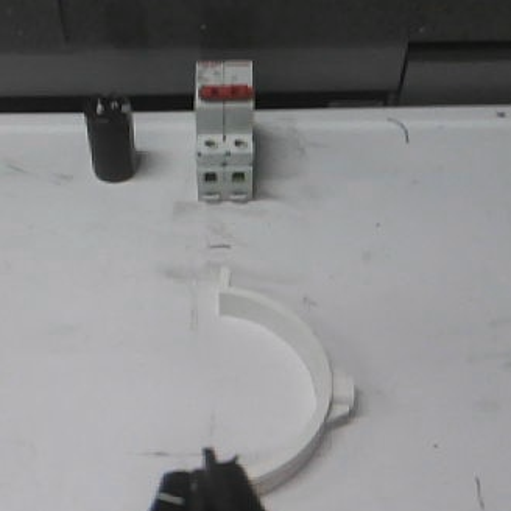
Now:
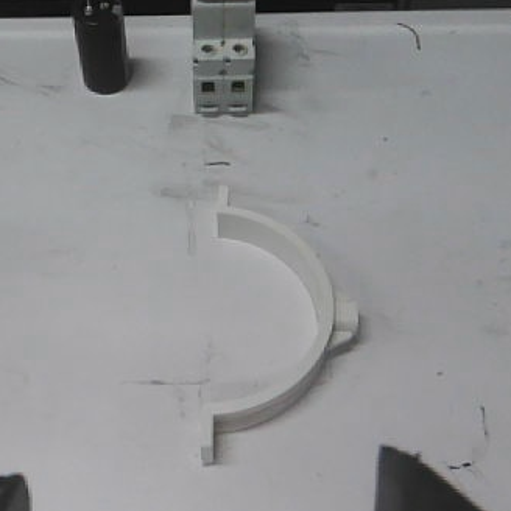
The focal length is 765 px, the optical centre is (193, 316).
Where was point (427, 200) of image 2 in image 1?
[419, 281]
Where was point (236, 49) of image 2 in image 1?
[236, 143]
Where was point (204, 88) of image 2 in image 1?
[207, 178]
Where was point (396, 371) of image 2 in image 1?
[393, 444]
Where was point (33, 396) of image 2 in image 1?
[41, 468]
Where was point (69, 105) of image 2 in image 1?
[79, 193]
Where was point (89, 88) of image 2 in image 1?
[99, 177]
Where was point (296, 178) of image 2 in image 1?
[294, 260]
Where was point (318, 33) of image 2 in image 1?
[313, 128]
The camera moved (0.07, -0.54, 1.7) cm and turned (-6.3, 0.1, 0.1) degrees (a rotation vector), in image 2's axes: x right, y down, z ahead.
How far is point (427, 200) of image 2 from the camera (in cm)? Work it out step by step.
Match in image 1: (419, 281)
Lens distortion: small
Corrected for the turn = (419, 281) rotated by (6.3, -0.1, -0.1) degrees = (420, 196)
Disparity in x = 420 - 427 = -7 px, too small to triangulate
Depth by eye ≈ 42.7 cm
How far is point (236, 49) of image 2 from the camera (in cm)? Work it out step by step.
Match in image 1: (236, 143)
Lens distortion: small
Corrected for the turn = (236, 143) rotated by (6.3, -0.1, -0.1) degrees = (236, 52)
Disparity in y = 52 - 49 = 3 px, too small to triangulate
Depth by eye ≈ 43.7 cm
